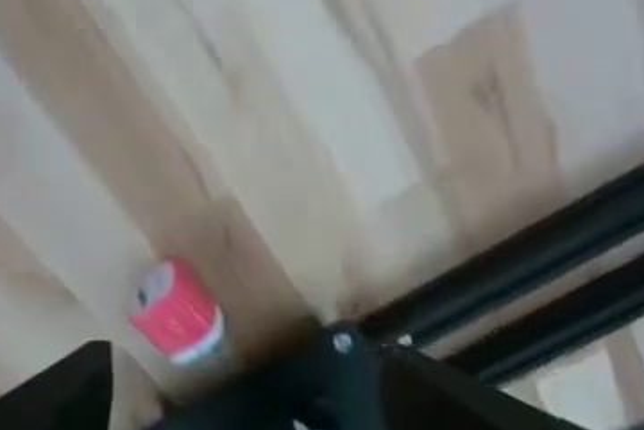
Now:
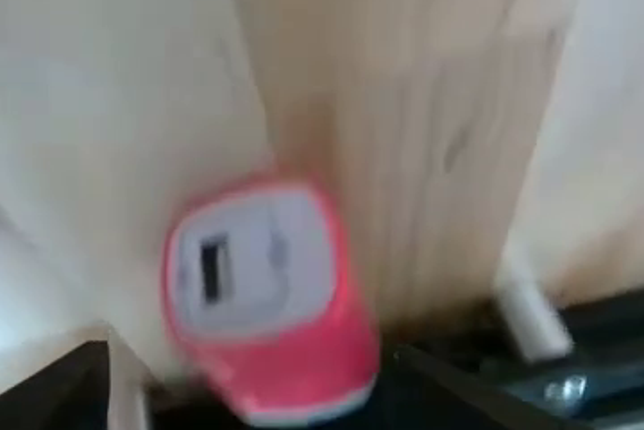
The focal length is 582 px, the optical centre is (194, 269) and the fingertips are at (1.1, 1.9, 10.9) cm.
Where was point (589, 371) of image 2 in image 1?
[351, 331]
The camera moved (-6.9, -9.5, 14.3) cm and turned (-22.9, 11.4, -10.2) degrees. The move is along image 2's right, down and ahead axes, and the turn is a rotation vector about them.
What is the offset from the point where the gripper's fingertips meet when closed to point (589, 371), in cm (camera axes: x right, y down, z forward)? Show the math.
In image 1: (351, 331)
Lens distortion: small
With the camera's turn undone = (351, 331) rotated by (22.9, -11.4, 10.2) degrees = (241, 112)
Parallax in x = 241 - 589 = -348 px
Pixels from centre = 241 - 194 = 47 px
Depth = (focal length × move right - pixels from centre × move ahead) / parallax = (582 × (-6.9) - 47 × 14.3) / (-348) = (-4015.8 - 672.1) / (-348) = -4687.9 / (-348) = 13.5 cm
Right of the camera = (x - centre x) × depth / focal length = (589 - 194) × 13.5 / 582 = 9.2 cm
Down from the camera = (y - centre y) × depth / focal length = (371 - 269) × 13.5 / 582 = 2.4 cm
From the fingertips = (right, down, depth) - fingertips = (9.2, 2.4, 13.5) - (1.1, 1.9, 10.9) = (8.1, 0.5, 2.6) cm
Would closing now pinch that exact spot? no
